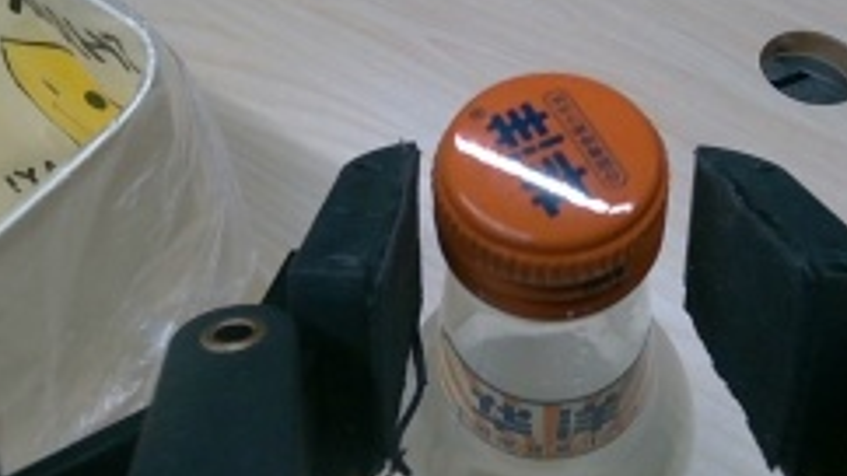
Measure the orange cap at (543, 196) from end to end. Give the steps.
Physical size ≈ 2.7 cm
Edges: (435, 196), (663, 196)
Size in the image = 663 - 435 = 228 px
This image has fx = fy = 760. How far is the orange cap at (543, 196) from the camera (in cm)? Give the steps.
Distance from the camera = focal length * physical size / size in the image = 760 * 2.7 / 228 = 9.0 cm
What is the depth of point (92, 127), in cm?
28.5
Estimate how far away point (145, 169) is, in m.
0.19
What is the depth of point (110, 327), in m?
0.20
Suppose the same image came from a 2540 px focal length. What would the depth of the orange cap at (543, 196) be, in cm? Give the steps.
Distance from the camera = focal length * physical size / size in the image = 2540 * 2.7 / 228 = 30.1 cm
